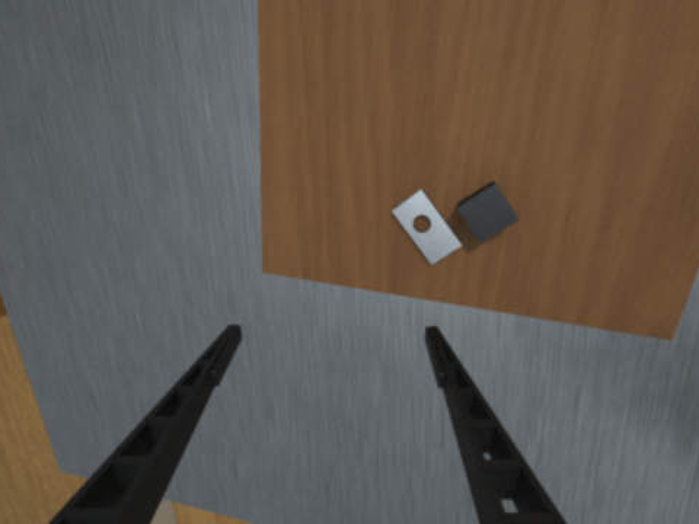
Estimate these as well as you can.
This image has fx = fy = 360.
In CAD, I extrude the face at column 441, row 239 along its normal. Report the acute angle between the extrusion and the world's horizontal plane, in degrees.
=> 90°
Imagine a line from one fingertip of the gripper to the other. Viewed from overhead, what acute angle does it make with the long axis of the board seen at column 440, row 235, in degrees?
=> 51°
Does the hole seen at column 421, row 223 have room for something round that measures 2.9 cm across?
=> nope
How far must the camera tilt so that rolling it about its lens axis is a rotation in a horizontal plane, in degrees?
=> 24°
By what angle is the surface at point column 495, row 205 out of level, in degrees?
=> 0°
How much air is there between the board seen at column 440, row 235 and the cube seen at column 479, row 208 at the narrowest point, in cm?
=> 1.7 cm
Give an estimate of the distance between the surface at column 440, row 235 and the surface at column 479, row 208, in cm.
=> 5.1 cm
